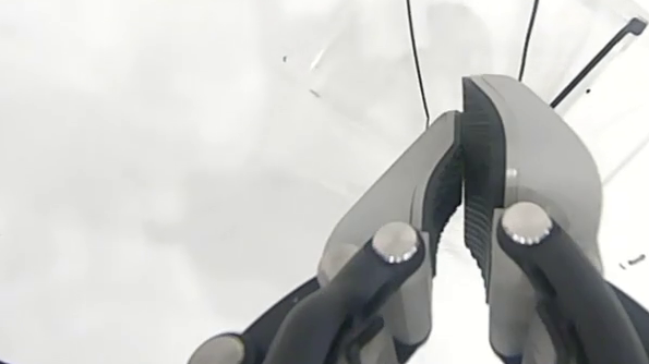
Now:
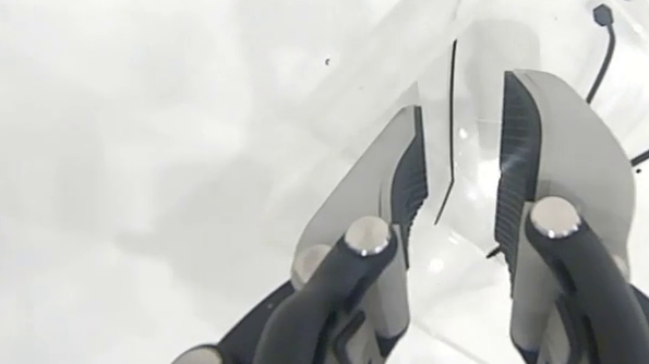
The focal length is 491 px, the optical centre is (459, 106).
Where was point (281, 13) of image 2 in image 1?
[259, 12]
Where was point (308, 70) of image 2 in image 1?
[285, 59]
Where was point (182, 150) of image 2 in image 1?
[184, 139]
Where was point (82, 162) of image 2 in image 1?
[99, 156]
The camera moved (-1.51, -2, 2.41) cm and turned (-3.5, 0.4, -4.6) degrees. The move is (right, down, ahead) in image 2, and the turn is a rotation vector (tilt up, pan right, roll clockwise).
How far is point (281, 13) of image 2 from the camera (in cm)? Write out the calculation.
In image 1: (259, 12)
Lens distortion: small
Corrected for the turn = (259, 12) rotated by (3.5, -0.4, 4.6) degrees = (262, -36)
Parallax in y = -36 - 13 = -49 px
Pixels from centre = -36 - 106 = -142 px
Depth = (focal length * move down - pixels from centre * move ahead) / parallax = (491 * (-2) - (-142) * 2.41) / (-49) = (-982 - (-342.22)) / (-49) = -639.78 / (-49) = 13.1 cm
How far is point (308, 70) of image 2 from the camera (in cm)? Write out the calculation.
In image 1: (285, 59)
Lens distortion: small
Corrected for the turn = (285, 59) rotated by (3.5, -0.4, 4.6) degrees = (285, 14)
Parallax in y = 14 - 70 = -56 px
Pixels from centre = 14 - 106 = -92 px
Depth = (focal length * move down - pixels from centre * move ahead) / parallax = (491 * (-2) - (-92) * 2.41) / (-56) = (-982 - (-221.72)) / (-56) = -760.28 / (-56) = 13.6 cm
